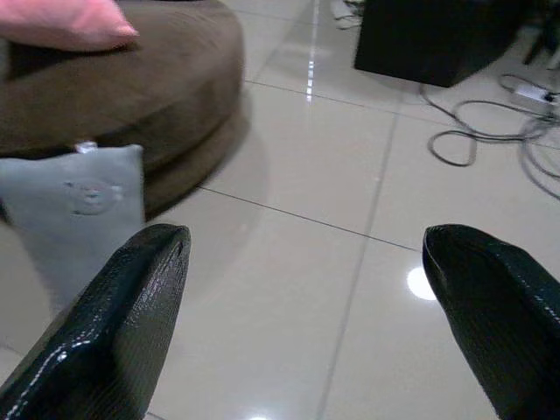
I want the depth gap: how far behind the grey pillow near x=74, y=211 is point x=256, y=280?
About 21.1 cm
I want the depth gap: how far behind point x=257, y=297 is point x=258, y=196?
About 16.7 cm
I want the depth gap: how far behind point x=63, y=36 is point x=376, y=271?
About 18.4 cm
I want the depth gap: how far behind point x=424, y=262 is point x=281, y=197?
About 86.7 cm
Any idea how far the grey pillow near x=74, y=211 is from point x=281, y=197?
About 50.8 cm
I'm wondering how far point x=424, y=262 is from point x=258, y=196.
About 87.6 cm
